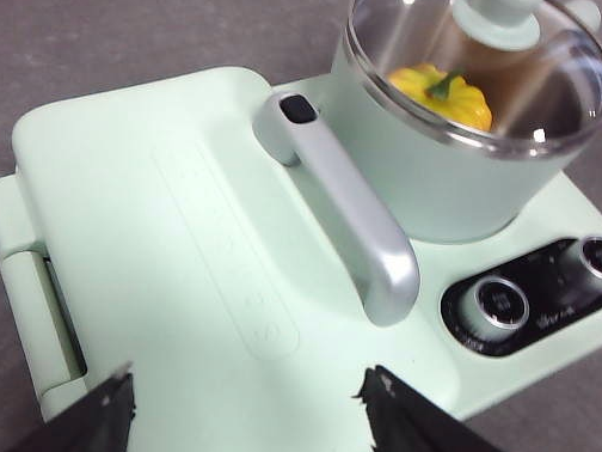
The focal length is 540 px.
* **the curved silver handle L/R of the fingertips:** right
* **depth reading for the curved silver handle:** 10.3 inches
* **fingertips to the flat griddle cover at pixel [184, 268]:** 6.2 inches
